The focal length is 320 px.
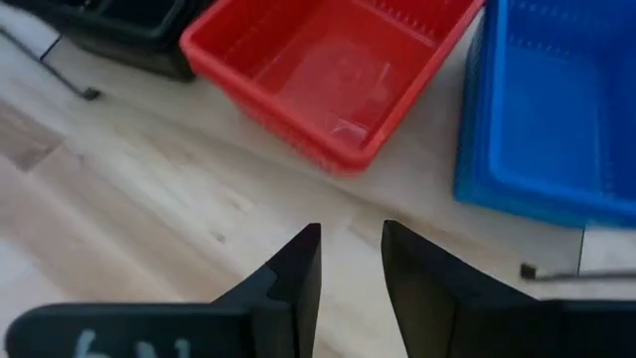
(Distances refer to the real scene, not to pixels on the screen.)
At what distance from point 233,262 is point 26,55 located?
26.8cm

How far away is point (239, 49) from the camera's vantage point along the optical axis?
220mm

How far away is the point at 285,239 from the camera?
9.60 inches

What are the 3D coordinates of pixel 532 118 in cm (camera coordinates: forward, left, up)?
(22.5, -14.5, 4.3)

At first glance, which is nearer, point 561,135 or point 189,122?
point 561,135

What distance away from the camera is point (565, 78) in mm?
239

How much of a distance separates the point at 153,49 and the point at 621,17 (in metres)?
0.312

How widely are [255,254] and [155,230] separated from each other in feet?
0.257

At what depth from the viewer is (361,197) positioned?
256 mm

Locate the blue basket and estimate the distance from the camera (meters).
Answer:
(556, 99), 0.234 meters

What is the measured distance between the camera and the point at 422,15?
0.247 meters

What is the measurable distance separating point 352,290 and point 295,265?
0.569 ft

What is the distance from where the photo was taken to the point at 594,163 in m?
0.218

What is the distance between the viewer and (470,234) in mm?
226

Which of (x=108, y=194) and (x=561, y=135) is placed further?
(x=108, y=194)

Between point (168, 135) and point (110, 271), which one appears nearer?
point (110, 271)

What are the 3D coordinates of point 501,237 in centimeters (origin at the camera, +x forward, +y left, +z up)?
(21.8, -11.9, -3.8)

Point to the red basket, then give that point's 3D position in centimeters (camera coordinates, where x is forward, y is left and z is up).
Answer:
[328,70], at (24.9, -0.2, 8.5)

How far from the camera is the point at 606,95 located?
0.232 meters
